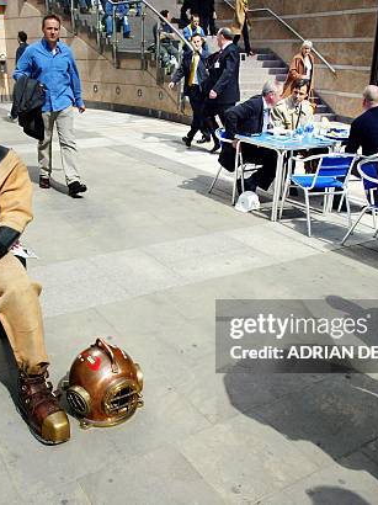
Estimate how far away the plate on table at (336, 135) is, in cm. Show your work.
Opposite edges: (326, 132), (348, 135)
True size ~ 29.9 cm
Size in the image = sqrt((348 - 326)**2 + (135 - 132)**2) = 22 px
Focal length ~ 540 px
Distance from the camera = focal length * true size / size in the image = 540 * 29.9 / 22 = 733.9 cm
